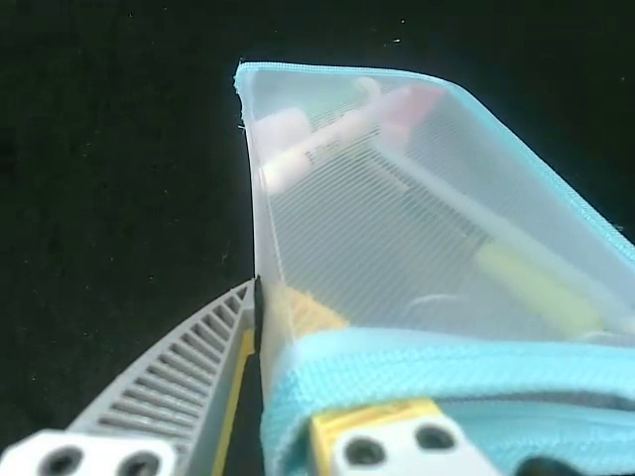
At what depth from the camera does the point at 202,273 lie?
0.254 meters

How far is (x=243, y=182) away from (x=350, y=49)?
0.343 feet

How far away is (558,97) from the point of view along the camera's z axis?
0.283 metres

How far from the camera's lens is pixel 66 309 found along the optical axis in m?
0.246

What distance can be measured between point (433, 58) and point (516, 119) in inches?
2.51

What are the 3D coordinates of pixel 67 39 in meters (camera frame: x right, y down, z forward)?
(-0.136, -0.110, 0.258)

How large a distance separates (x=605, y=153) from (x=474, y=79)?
94 millimetres

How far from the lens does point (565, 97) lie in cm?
28.3

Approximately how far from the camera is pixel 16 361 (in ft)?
0.795

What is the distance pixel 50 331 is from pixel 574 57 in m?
0.352

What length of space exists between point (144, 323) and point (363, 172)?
0.488 feet

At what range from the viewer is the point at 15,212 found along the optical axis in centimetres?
24.9

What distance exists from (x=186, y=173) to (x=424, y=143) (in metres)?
0.140

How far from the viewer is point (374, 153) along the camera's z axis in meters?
0.263

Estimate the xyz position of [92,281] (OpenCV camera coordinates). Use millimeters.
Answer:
(-117, 27, 248)

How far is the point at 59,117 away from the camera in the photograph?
254 mm

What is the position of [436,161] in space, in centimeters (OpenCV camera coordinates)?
(7.6, -4.2, 26.5)

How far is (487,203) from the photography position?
261 millimetres
